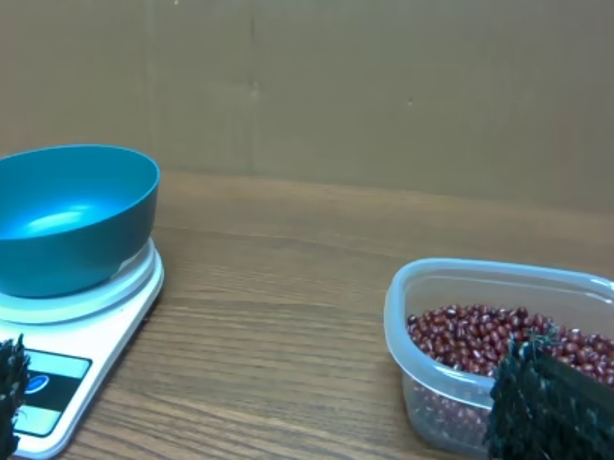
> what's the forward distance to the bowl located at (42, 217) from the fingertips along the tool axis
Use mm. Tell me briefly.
Around 317 mm to go.
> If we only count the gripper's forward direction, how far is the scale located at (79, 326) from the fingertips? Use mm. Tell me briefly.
200 mm or so.
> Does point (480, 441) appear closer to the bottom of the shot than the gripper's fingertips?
Yes.
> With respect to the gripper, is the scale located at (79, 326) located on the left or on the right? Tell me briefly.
The scale located at (79, 326)? left.
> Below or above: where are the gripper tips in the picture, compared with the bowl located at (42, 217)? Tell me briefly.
The gripper tips appear below the bowl located at (42, 217) in the picture.
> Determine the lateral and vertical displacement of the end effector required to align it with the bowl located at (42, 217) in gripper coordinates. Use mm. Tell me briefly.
The gripper should go 203 mm left and 137 mm down.
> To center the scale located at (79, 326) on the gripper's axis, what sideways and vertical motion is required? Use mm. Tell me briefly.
Move 132 mm left and 162 mm down.
